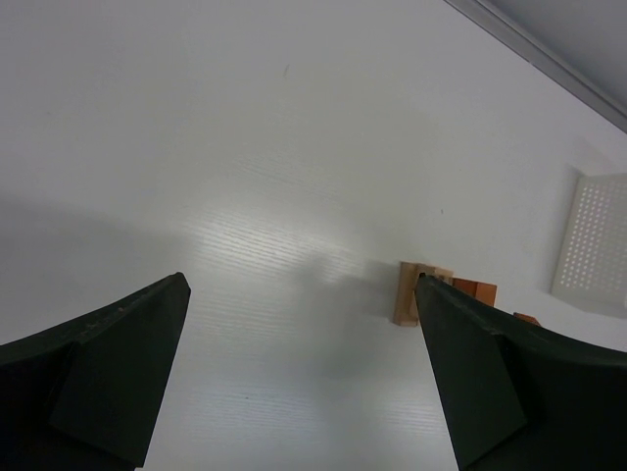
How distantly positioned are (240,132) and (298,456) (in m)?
0.339

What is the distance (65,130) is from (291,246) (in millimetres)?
219

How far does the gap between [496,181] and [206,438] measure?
1.559 feet

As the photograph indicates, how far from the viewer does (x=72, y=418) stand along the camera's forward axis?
0.264ft

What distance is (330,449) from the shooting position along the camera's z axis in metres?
0.422

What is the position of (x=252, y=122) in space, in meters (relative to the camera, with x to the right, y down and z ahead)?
(-0.063, -0.110, 0.372)

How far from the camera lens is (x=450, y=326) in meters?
0.113

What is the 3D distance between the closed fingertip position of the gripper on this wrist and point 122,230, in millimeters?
237

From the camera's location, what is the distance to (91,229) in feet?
1.027

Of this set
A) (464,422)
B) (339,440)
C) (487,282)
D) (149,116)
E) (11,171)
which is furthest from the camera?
(487,282)

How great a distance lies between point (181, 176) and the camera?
0.344 metres

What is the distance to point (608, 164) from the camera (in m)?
0.660

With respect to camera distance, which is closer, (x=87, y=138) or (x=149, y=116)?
(x=87, y=138)

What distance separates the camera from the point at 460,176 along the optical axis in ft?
1.641

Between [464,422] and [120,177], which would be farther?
[120,177]

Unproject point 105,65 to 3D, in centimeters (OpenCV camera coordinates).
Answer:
(-17.5, -14.1, 31.4)

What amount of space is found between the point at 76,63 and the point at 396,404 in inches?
18.68

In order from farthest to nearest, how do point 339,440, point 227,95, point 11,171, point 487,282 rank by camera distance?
point 487,282 > point 339,440 > point 227,95 > point 11,171

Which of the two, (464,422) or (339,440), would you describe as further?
(339,440)

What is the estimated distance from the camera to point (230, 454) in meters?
0.371

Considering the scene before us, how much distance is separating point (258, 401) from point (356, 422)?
12.6cm

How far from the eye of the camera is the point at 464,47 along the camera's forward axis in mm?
499

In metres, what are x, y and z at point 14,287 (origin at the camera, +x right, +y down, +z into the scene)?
(-0.232, 0.039, 0.291)

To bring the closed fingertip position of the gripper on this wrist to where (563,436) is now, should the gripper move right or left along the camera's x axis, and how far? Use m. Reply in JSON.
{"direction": "right", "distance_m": 0.049}

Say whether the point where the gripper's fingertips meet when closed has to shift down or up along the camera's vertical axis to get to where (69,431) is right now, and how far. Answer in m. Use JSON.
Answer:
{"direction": "down", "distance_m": 0.022}

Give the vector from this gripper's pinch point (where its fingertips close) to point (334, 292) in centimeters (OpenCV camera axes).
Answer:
(2.6, 4.3, 27.0)

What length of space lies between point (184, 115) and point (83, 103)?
0.258ft
